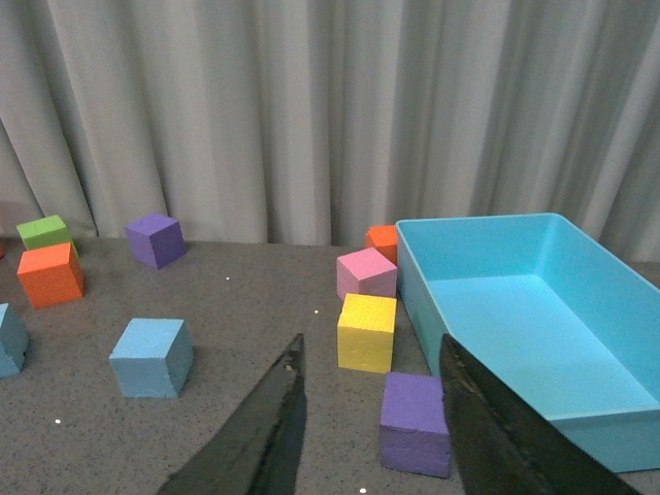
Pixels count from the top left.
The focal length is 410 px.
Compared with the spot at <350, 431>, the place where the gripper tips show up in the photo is higher.
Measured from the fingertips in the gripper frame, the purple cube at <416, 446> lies 6.3 centimetres to the right, 24.1 centimetres down and 13.9 centimetres forward.
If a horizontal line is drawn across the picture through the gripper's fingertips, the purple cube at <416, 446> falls below it.
